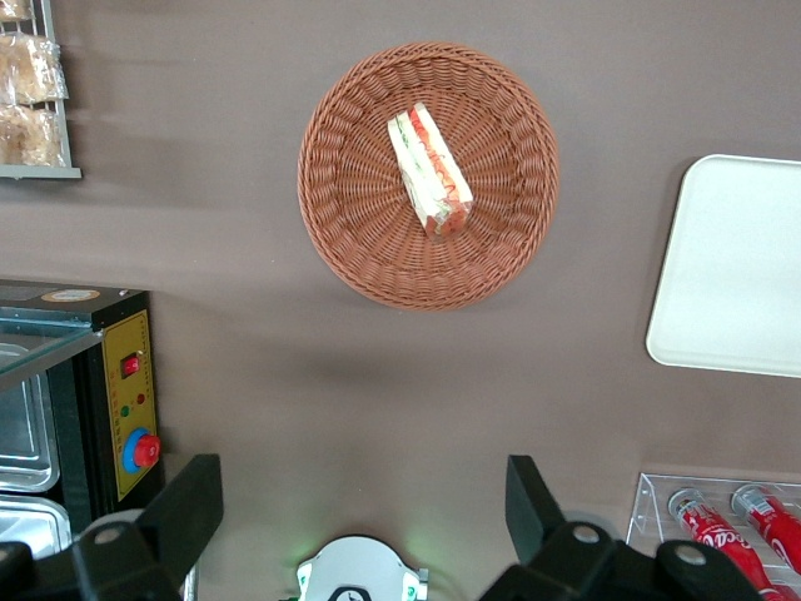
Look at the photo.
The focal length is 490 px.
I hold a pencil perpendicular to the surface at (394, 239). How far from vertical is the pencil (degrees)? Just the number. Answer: 4
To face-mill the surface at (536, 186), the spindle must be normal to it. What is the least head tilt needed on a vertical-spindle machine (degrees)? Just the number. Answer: 58
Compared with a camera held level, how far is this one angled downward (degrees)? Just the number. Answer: 75
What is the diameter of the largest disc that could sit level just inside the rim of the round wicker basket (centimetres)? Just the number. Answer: 27.5
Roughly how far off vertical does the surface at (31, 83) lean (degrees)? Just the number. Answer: 82
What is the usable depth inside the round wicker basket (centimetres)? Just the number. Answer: 4.4
